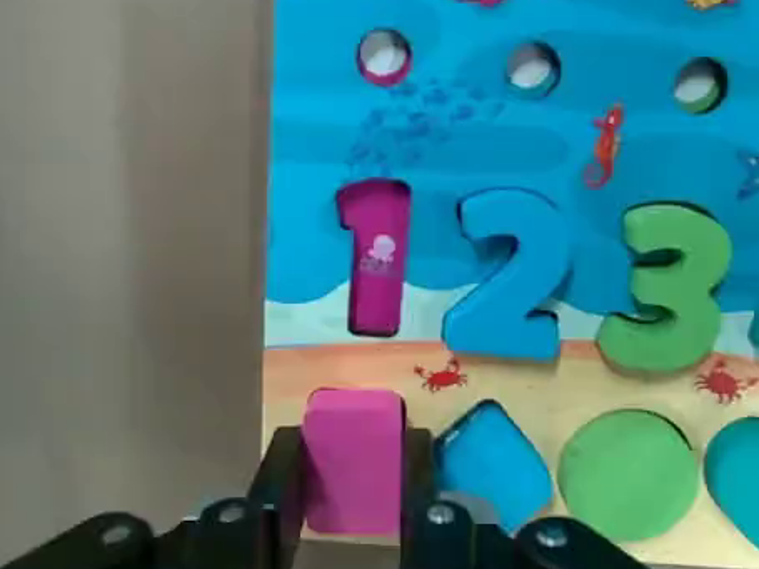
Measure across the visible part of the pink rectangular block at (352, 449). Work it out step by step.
Real size ≈ 3.4 cm
Endpoints: (350, 532), (354, 390)
Size in the image = √((354 - 350)² + (532 - 390)²) = 142 px
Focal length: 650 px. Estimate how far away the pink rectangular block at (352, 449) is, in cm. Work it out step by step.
Distance from the camera = focal length · real size / size in the image = 650 · 3.4 / 142 = 15.6 cm
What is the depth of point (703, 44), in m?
0.149
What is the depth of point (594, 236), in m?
0.160
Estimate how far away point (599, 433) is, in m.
0.170
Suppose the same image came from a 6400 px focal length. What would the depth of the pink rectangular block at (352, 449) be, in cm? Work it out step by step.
Distance from the camera = focal length · real size / size in the image = 6400 · 3.4 / 142 = 153.2 cm
